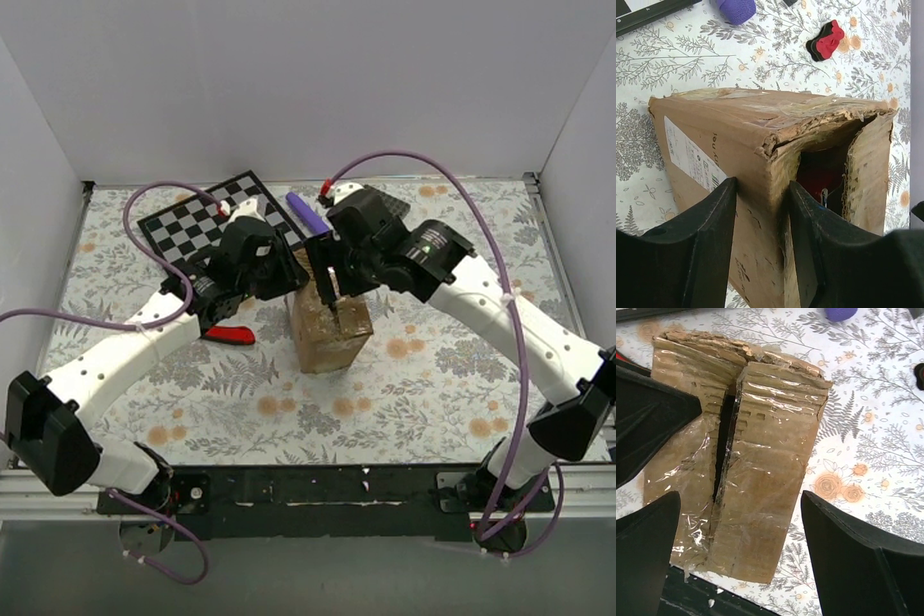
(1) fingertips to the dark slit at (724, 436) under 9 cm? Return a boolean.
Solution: true
